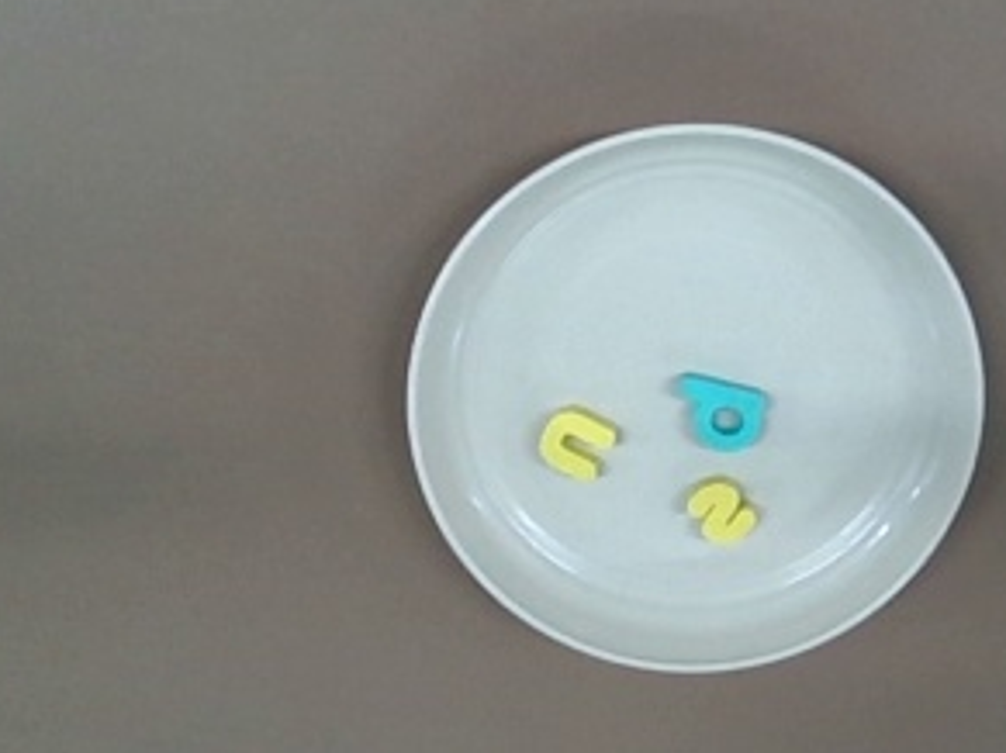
Estimate the distance from the camera to the plate.
about 47.4 cm
Not the length, the width: how wide is the plate?
about 19.7 cm
